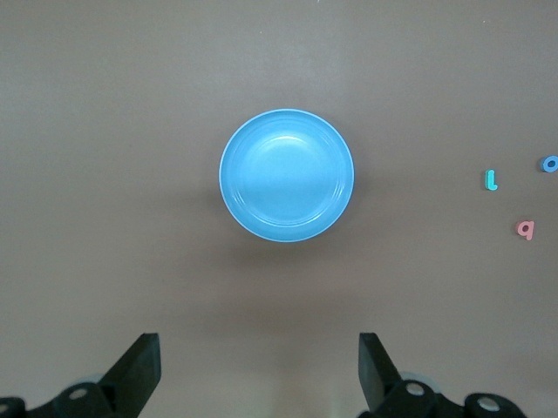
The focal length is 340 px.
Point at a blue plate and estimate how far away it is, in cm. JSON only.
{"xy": [285, 170], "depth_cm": 50.9}
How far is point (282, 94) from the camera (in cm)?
48.7
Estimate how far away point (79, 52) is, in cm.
47.0
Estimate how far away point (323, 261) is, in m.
0.552
